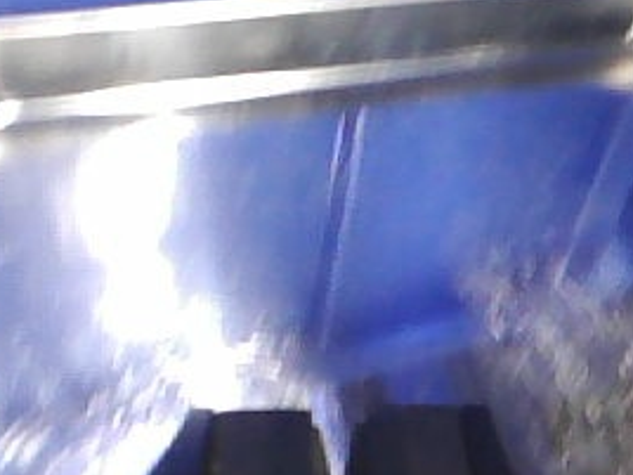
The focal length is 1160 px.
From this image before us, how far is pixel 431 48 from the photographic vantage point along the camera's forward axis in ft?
1.116

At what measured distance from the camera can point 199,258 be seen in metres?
0.313

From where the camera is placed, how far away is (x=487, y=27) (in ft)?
1.120

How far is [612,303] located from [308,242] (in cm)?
10.4

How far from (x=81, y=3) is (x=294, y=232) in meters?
0.084

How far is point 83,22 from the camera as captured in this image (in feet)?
0.987

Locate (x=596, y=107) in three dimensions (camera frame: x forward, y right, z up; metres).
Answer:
(0.352, 0.085, 0.039)

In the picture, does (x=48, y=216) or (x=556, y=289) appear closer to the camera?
(x=48, y=216)

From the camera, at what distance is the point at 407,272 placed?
397mm

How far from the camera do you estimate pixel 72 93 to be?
31.4 centimetres

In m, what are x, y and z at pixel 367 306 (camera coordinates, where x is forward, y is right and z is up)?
(0.393, 0.017, -0.023)

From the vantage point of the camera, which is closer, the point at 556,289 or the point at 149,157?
the point at 149,157

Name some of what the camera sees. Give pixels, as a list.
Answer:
- silver tray (487, 294)

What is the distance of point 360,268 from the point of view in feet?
1.239

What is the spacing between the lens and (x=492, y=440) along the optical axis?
0.114 meters

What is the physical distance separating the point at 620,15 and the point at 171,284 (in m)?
0.159

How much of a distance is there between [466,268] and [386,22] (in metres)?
0.107
